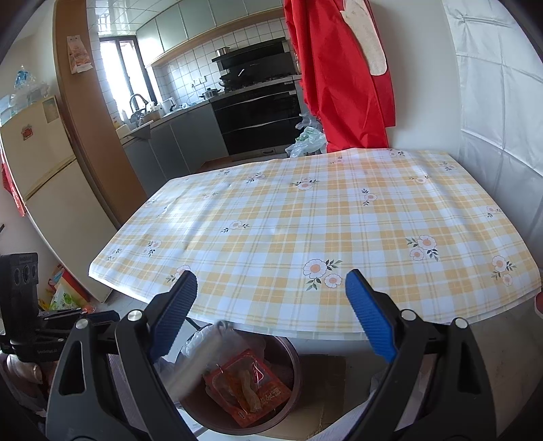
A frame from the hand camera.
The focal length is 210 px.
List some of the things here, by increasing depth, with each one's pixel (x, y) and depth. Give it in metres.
red apron: [354, 107]; 0.546 m
clear plastic bag: [312, 140]; 1.259 m
black stove: [263, 62]; 1.912 m
metal cooking pot: [210, 93]; 2.172 m

